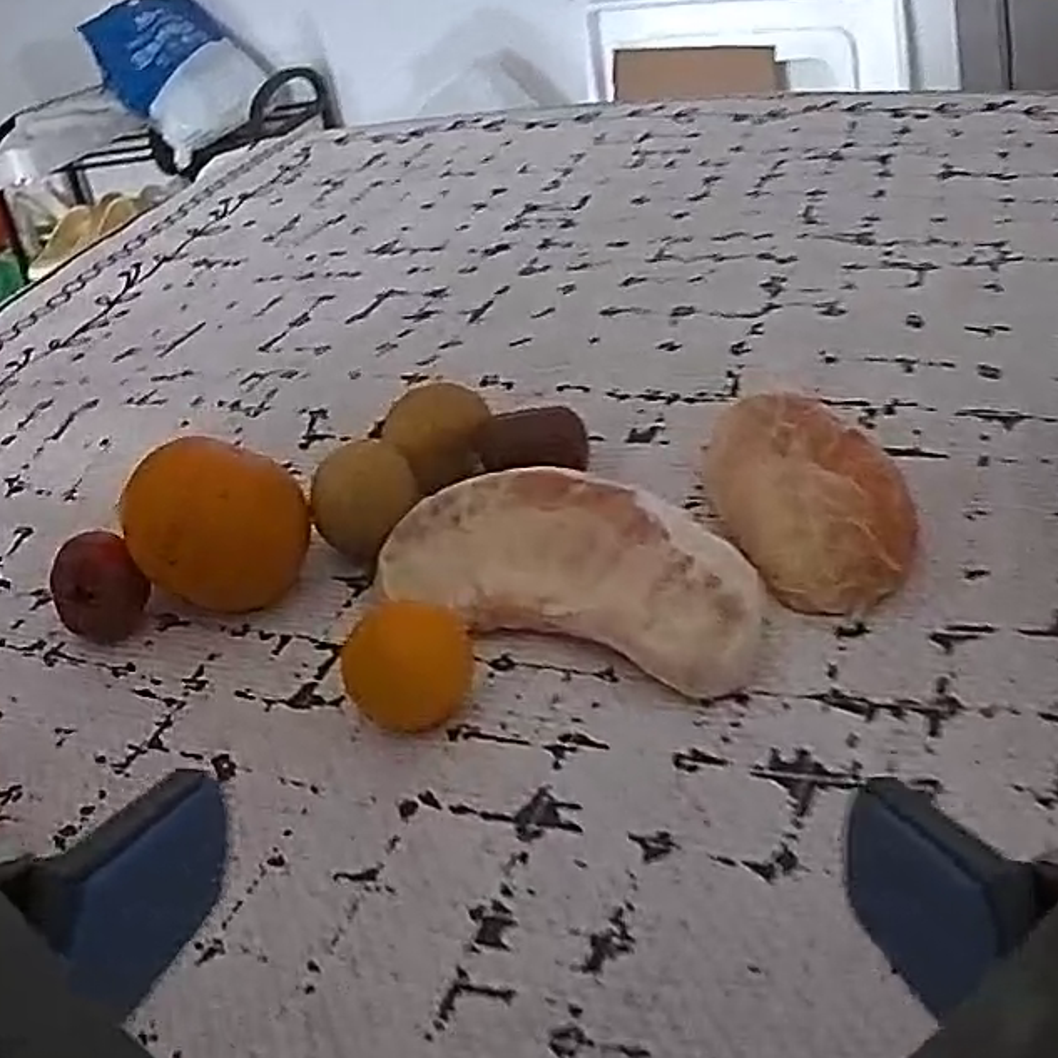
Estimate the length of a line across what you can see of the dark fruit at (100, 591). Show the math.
Physical size: about 2.6 cm
Edge pixels: (68, 542), (129, 636)
Apparent size = sqrt((129 - 68)^2 + (636 - 542)^2) = 112 px
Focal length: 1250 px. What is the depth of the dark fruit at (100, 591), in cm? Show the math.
Distance = focal length * physical size / apparent size = 1250 * 2.6 / 112 = 29.0 cm
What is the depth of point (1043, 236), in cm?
36.2
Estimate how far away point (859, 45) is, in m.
1.62
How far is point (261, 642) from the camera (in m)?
0.27
